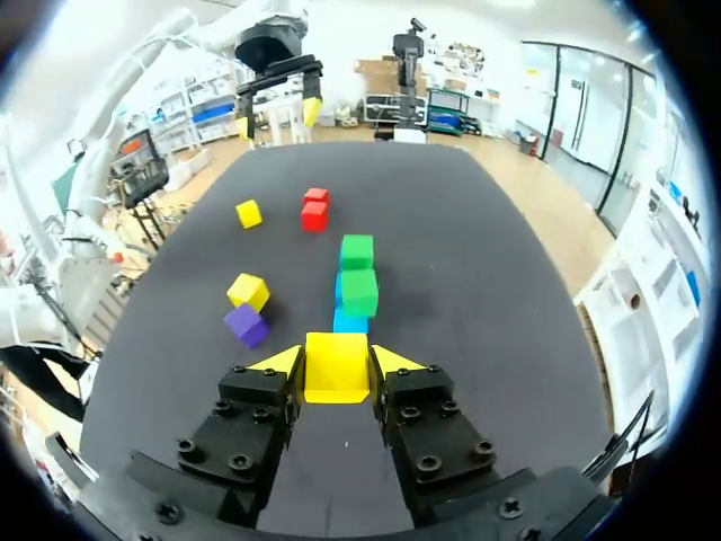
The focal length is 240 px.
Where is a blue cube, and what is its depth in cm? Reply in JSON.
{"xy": [344, 324], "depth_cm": 20.5}
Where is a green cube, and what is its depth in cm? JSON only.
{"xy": [358, 284], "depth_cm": 19.8}
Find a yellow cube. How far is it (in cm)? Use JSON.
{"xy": [249, 287], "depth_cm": 23.6}
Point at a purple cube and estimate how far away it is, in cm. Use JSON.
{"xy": [246, 324], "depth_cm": 20.5}
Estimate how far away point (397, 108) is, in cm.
300.9
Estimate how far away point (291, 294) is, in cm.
26.6
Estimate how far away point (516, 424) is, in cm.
14.2
